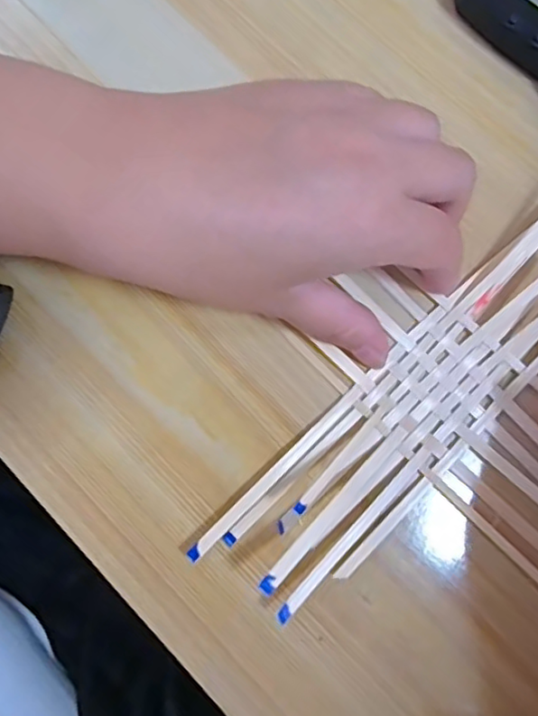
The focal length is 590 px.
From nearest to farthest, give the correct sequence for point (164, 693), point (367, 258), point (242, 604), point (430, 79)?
point (367, 258) < point (242, 604) < point (430, 79) < point (164, 693)

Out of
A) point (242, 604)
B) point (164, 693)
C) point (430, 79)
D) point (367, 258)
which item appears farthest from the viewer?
point (164, 693)

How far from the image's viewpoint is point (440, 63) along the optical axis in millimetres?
258

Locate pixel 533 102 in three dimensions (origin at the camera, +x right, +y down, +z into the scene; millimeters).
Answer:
(121, -117, 257)

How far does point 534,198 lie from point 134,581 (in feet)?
0.739

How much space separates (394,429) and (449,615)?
2.74 inches

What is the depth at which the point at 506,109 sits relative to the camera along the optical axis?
0.259 metres

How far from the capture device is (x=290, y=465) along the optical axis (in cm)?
23.2

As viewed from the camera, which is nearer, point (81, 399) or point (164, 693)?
point (81, 399)

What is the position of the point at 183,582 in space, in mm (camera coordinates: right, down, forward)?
(-32, 80, 229)

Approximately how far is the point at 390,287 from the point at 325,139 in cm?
8.6

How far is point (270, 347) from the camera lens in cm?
24.0

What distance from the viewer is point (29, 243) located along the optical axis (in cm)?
17.8

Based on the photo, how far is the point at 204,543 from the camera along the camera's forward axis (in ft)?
0.741

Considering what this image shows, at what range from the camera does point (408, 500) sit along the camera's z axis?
0.238 meters

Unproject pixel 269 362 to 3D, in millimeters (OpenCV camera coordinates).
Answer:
(0, 0, 240)

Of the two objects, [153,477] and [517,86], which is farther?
[517,86]

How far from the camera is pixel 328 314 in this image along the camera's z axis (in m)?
0.215

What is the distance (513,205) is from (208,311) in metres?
0.141

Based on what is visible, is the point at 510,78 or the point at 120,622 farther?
the point at 120,622

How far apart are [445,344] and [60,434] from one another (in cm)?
15.6

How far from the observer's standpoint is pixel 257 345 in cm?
24.0

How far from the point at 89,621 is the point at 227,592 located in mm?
115
